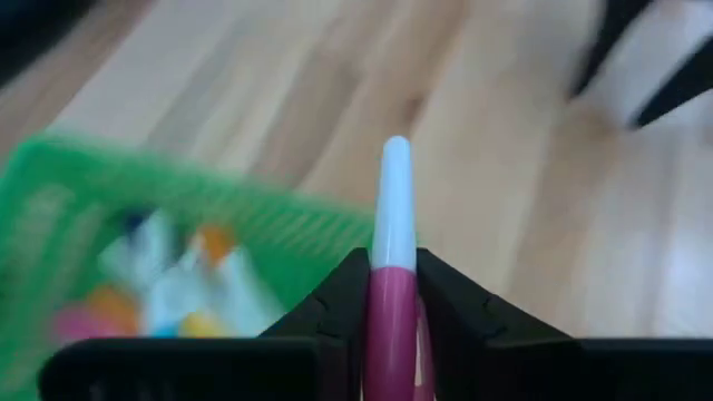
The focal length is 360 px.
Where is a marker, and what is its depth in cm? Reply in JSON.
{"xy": [390, 377], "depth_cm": 7.5}
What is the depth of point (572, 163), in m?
0.253
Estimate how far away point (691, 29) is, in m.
0.326
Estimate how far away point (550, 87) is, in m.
0.269
